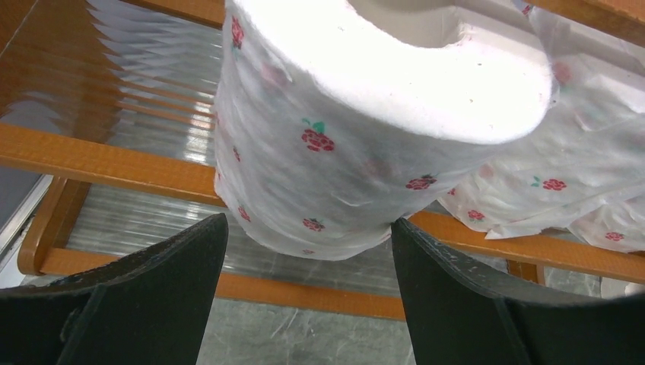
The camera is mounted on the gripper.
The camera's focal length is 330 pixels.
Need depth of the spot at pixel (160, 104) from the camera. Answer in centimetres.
34.3 centimetres.
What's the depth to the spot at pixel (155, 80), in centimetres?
35.1 centimetres.
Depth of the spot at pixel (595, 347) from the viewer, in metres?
0.044 metres.
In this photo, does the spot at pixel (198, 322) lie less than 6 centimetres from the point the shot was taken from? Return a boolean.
False
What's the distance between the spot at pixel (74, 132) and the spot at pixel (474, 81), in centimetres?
29.3 centimetres.
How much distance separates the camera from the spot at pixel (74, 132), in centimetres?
25.9 centimetres.
